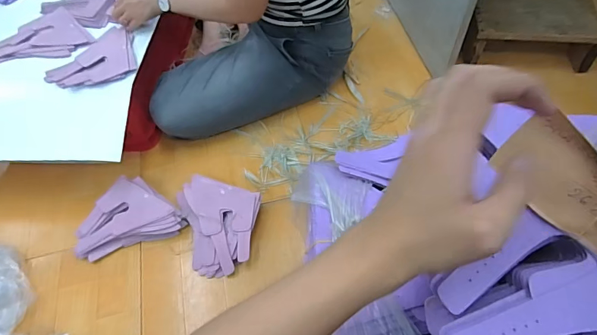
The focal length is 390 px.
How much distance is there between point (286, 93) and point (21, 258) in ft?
2.21

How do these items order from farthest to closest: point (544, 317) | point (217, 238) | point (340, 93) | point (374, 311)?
1. point (340, 93)
2. point (217, 238)
3. point (374, 311)
4. point (544, 317)

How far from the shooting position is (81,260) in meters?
0.80

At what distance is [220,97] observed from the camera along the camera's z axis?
0.88 metres

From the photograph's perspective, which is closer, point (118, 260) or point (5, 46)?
point (118, 260)

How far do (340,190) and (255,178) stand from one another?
18.53 inches

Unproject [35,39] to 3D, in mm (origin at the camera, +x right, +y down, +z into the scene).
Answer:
(-614, -299, 899)

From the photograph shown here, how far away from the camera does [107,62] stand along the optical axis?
83.1 centimetres

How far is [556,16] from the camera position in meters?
1.00

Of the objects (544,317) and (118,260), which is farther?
(118,260)

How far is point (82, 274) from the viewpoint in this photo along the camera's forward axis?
30.82 inches

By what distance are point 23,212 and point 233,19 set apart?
0.67 m

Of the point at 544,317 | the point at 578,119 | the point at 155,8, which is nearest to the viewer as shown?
the point at 544,317

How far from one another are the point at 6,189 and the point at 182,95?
511mm

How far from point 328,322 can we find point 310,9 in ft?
2.38

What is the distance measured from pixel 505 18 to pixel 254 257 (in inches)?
34.90

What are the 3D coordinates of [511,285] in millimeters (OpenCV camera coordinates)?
(173, 96, 313)

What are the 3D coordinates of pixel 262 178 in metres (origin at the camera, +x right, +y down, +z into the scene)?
(-0.082, 0.025, 0.880)

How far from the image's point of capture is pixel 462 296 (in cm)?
29.3

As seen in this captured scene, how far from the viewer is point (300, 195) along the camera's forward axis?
0.45 meters

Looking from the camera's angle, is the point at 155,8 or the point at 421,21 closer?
the point at 155,8

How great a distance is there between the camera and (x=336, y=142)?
0.92m

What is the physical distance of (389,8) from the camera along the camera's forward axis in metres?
1.23
